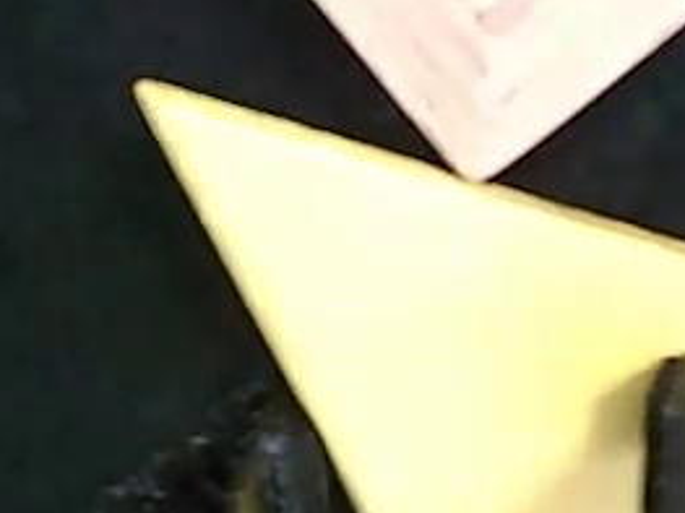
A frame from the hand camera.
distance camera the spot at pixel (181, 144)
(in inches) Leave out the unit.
4.2
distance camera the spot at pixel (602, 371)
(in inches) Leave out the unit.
4.8
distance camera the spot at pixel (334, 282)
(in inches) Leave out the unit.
4.5
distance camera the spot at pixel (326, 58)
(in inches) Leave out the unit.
4.3
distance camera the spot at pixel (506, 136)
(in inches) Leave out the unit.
4.3
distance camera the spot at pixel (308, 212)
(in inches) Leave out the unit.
4.4
